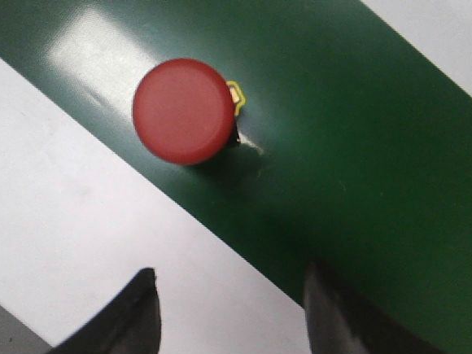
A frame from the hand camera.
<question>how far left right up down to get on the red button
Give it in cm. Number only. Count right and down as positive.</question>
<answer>(-2.0, -4.6)</answer>
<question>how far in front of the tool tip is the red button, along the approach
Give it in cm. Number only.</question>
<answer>5.3</answer>
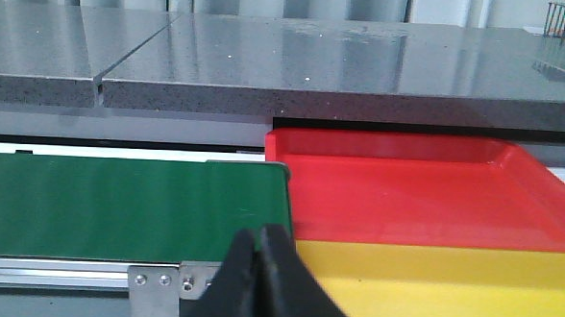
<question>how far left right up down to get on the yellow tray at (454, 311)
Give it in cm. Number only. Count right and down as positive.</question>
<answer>(+15.0, +18.6)</answer>
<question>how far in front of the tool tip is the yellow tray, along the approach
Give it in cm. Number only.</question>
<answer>20.1</answer>
